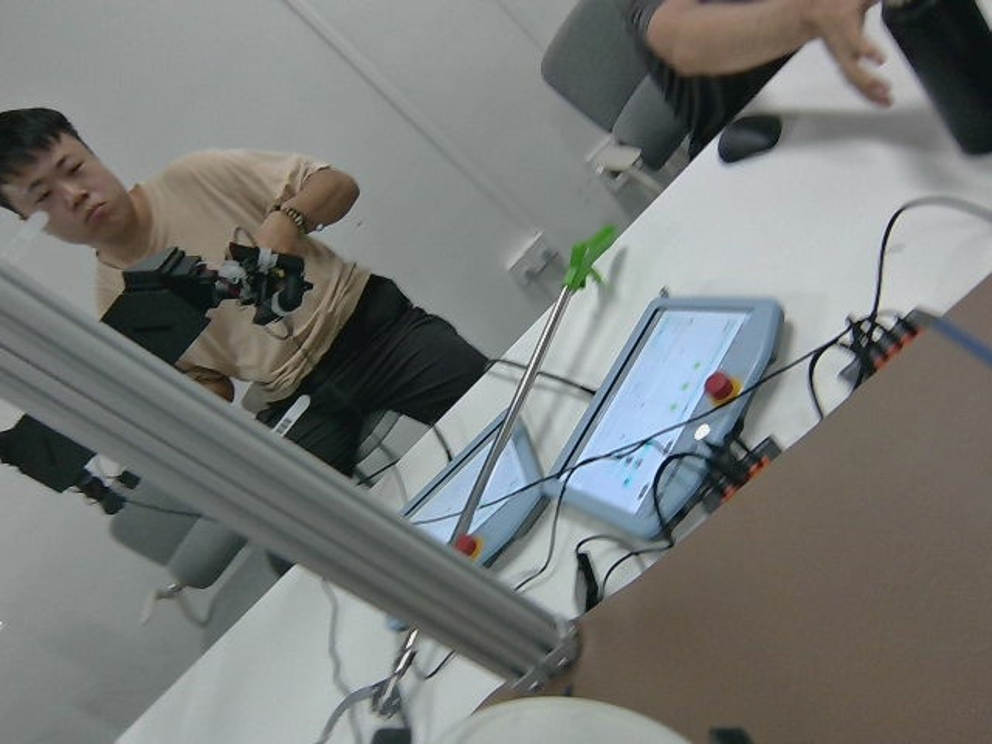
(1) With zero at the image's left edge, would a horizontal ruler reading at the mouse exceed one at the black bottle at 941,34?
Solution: No
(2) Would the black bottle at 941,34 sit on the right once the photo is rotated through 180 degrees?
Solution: No
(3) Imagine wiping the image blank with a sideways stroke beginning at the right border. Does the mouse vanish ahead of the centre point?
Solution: Yes
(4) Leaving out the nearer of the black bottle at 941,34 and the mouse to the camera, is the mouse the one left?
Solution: Yes
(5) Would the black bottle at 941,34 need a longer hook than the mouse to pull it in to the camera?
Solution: No
